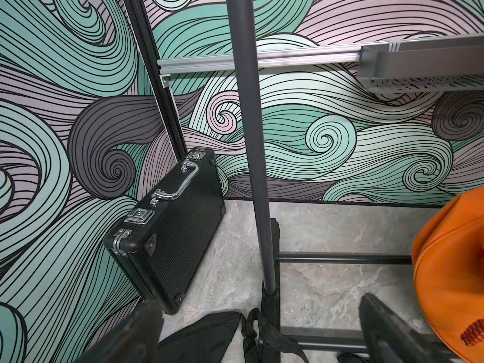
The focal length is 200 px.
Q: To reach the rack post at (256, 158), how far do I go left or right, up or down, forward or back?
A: 4 millimetres to the left, 8 millimetres up and 161 millimetres forward
